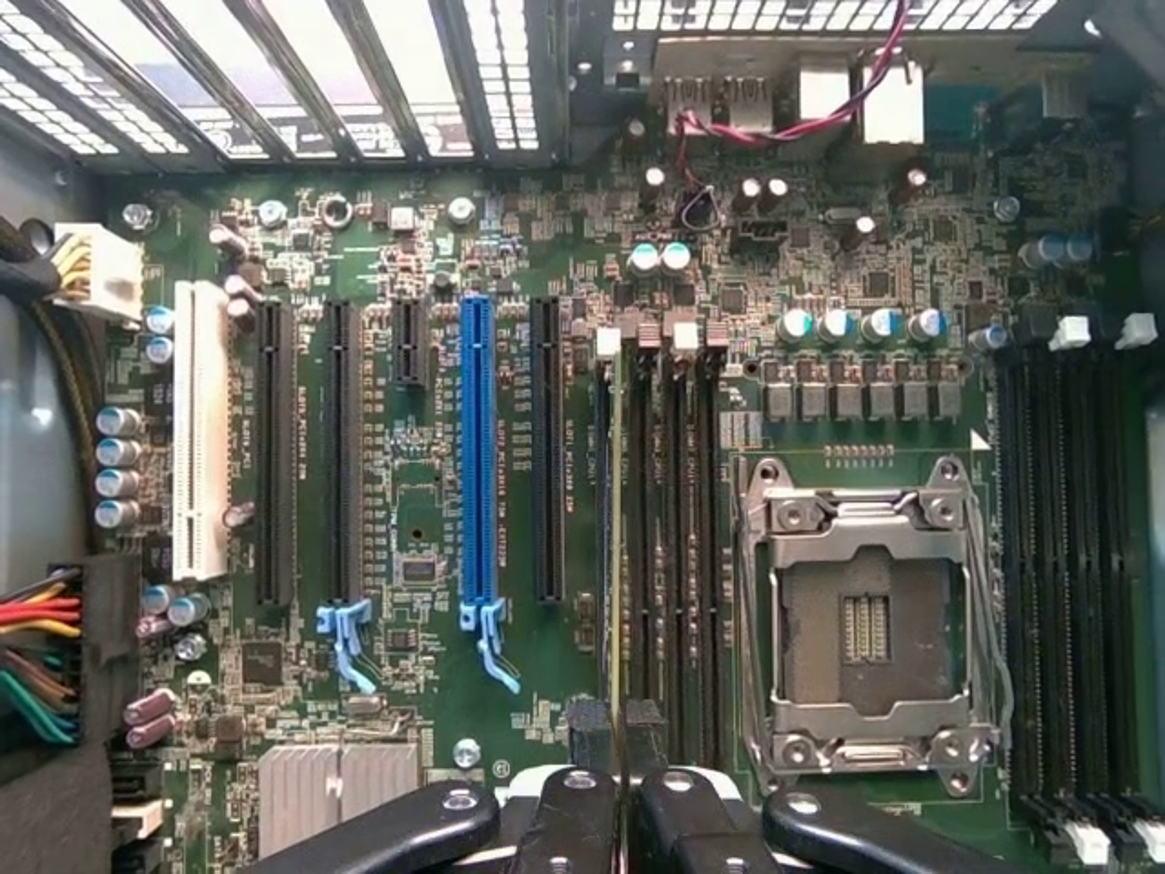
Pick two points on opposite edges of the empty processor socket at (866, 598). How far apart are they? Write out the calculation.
Actual size ≈ 8.5 cm
Edge pixels: (854, 488), (886, 770)
Size in pixels = √((886 − 854)² + (770 − 488)²) = 284 px
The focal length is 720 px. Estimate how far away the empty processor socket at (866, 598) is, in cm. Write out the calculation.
Depth = focal length × actual size / size in pixels = 720 × 8.5 / 284 = 21.5 cm
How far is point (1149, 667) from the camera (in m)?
0.218
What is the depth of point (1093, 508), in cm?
21.9
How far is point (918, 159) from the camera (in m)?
0.225
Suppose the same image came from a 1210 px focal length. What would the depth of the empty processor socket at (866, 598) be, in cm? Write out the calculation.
Depth = focal length × actual size / size in pixels = 1210 × 8.5 / 284 = 36.2 cm
